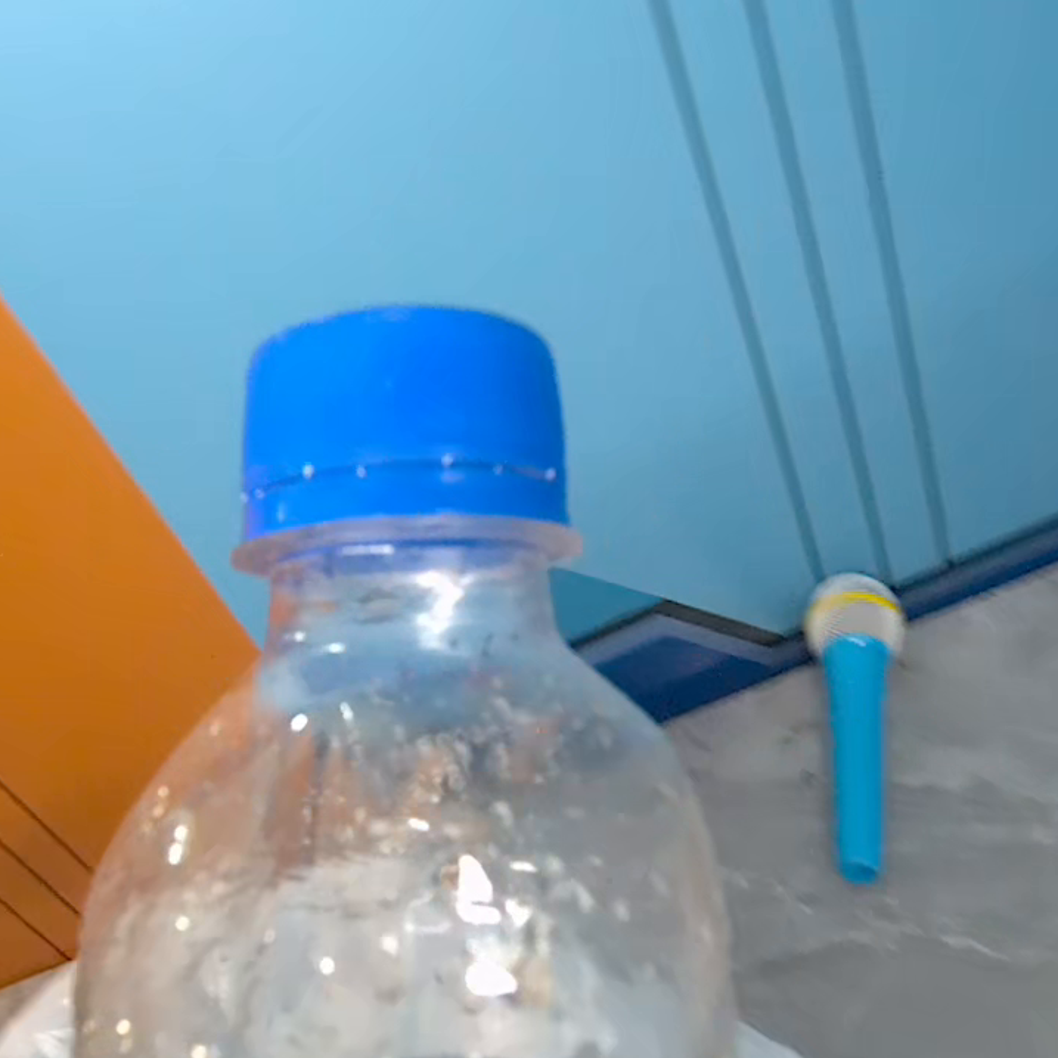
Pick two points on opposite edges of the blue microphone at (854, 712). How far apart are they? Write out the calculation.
Real span ≈ 17.5 cm
Endpoints: (854, 573), (854, 881)
Span in pixels = 881 − 573 = 308 px
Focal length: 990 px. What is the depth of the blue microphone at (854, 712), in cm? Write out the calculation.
Distance = focal length × real span ÷ span in pixels = 990 × 17.5 ÷ 308 = 56.2 cm
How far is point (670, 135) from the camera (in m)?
0.455
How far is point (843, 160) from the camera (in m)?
0.467
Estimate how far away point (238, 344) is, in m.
0.496
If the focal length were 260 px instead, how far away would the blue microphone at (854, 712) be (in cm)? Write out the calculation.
Distance = focal length × real span ÷ span in pixels = 260 × 17.5 ÷ 308 = 14.8 cm
